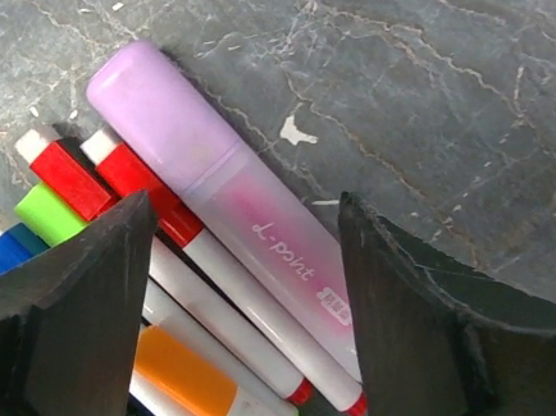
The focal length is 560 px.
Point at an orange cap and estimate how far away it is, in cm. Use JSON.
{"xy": [168, 364], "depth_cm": 15.0}
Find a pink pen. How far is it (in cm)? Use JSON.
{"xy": [142, 95], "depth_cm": 14.6}
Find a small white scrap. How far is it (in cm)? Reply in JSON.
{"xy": [288, 133], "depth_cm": 16.2}
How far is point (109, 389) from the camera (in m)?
0.102
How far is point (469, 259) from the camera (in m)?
0.162
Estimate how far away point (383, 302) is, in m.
0.098
